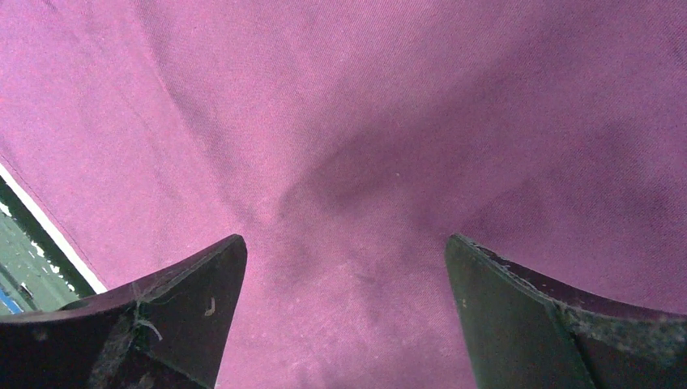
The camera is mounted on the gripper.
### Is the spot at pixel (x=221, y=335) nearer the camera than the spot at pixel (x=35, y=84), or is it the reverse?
spot at pixel (x=221, y=335)

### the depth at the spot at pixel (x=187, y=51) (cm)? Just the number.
16.3

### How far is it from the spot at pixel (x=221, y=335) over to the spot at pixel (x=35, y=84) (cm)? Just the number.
18.2

